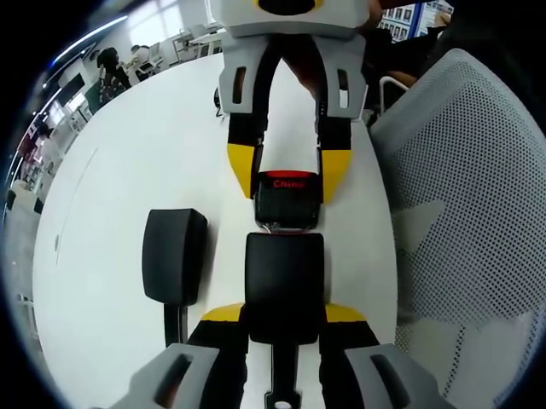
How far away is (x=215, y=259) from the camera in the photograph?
0.459 ft

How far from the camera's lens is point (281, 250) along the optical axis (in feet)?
0.360

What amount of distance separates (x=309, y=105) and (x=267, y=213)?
0.600 feet

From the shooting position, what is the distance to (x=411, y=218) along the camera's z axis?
0.152 m

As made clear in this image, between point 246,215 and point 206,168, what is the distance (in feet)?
0.248

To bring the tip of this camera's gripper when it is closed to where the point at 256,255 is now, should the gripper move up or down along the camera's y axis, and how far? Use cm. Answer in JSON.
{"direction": "up", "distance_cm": 3.5}

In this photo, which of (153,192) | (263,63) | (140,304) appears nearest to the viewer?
(263,63)

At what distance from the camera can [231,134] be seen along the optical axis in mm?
115

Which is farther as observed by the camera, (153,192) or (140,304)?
(153,192)

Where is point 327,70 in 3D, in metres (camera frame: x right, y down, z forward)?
(0.029, -0.095, 0.085)

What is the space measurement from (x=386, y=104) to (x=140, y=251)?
0.945 metres

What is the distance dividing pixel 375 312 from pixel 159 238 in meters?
0.182

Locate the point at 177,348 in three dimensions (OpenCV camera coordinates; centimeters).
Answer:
(-4.2, 5.2, 4.9)

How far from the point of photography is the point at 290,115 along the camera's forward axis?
20.6cm

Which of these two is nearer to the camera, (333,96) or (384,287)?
(333,96)

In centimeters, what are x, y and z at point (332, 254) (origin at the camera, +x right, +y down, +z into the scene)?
(4.1, 2.9, 14.0)

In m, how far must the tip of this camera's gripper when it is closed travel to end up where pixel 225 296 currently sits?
0.050

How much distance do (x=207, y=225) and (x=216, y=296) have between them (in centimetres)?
6.3

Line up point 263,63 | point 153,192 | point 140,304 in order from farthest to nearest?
point 153,192, point 140,304, point 263,63

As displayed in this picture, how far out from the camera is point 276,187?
0.442 ft

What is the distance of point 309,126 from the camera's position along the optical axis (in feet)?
0.647

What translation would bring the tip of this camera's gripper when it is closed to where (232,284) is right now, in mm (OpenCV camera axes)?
(-42, -6, 17)

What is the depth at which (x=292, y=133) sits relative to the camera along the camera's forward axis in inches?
7.57

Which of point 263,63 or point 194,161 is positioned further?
point 194,161

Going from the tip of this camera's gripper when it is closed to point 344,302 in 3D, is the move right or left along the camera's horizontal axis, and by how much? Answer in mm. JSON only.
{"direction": "right", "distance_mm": 45}

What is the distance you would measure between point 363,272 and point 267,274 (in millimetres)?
81

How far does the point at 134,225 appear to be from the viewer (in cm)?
15.3
